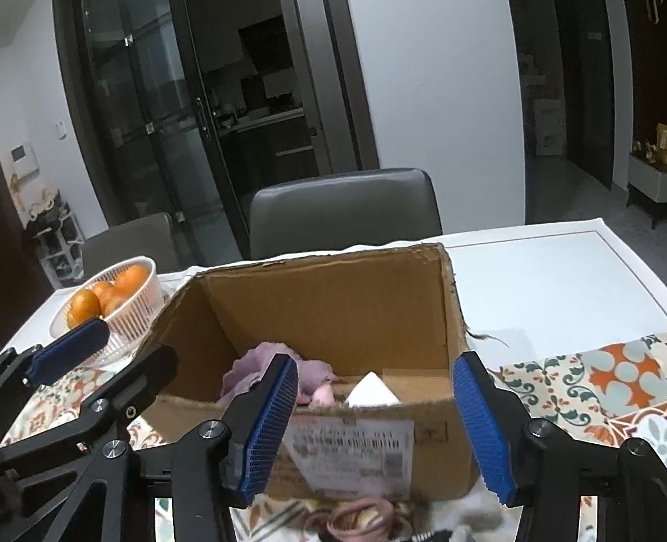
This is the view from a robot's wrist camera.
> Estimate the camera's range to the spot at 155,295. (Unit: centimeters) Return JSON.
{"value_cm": 56.8}
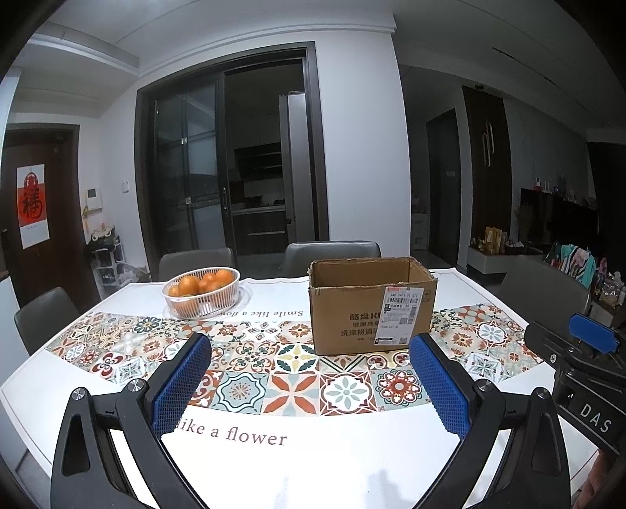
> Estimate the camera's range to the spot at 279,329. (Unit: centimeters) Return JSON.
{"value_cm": 56.1}
